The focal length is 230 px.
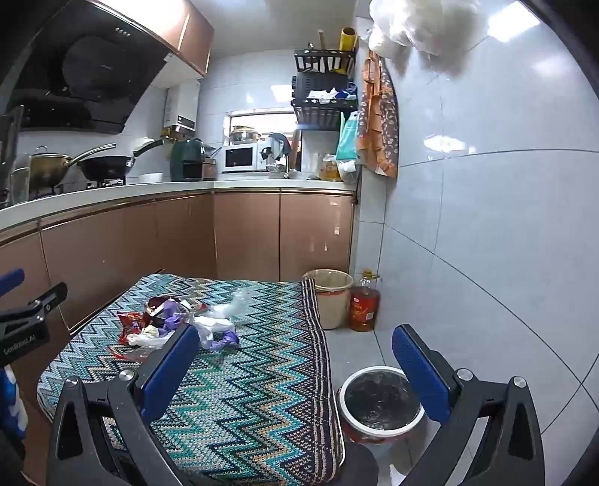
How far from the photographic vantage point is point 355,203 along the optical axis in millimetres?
1265

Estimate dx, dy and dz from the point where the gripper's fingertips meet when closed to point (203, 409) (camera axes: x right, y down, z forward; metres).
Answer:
(-0.140, 0.186, 0.141)

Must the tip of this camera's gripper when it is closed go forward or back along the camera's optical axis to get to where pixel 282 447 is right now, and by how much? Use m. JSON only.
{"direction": "forward", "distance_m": 0.094}

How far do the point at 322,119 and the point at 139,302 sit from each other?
157.4 centimetres

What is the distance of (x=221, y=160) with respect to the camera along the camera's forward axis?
73.02 inches

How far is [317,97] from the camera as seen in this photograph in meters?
1.172

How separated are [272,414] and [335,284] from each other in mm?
1130

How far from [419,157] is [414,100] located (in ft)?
0.821

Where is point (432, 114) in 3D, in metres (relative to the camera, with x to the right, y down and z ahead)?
(0.450, -0.481, 0.545)

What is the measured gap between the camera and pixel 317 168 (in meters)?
1.830

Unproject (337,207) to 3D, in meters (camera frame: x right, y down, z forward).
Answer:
(0.251, -0.327, 1.371)

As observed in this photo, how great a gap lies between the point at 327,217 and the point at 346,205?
14.0 centimetres

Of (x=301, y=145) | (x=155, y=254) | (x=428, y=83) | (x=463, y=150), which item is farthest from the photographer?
(x=301, y=145)

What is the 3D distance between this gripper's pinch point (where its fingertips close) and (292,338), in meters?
0.353

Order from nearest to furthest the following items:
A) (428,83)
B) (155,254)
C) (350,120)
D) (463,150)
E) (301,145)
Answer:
(463,150), (428,83), (155,254), (350,120), (301,145)

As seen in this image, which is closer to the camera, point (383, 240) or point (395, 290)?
point (395, 290)

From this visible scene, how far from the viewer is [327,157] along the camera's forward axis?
1.316 metres

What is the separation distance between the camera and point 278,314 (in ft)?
1.799

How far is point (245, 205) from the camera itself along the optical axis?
4.657 ft

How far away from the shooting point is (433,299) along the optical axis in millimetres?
614

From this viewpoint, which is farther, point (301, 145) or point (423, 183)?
point (301, 145)

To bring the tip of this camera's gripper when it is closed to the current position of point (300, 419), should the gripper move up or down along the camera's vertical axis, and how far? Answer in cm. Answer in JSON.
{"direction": "down", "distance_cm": 18.9}

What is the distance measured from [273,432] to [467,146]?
71.2cm

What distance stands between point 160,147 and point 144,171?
289 millimetres

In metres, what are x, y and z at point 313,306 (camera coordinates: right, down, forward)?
(0.045, 0.118, 0.585)

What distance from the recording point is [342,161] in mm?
1094

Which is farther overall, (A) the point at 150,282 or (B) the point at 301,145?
(B) the point at 301,145
